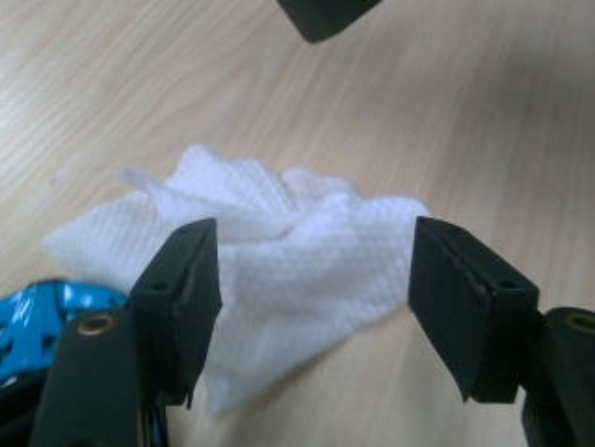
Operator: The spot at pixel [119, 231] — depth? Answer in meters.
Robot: About 0.143 meters.
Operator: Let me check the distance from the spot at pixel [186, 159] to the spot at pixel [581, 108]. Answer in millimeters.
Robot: 190 millimeters
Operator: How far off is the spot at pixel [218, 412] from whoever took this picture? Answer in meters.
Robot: The camera is 0.125 meters from the spot at pixel [218, 412].
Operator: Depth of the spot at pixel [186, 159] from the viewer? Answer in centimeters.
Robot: 17.0 centimeters from the camera.
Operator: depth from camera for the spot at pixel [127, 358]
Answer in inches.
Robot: 2.1 inches.
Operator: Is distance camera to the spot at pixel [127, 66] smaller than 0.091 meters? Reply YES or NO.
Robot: NO
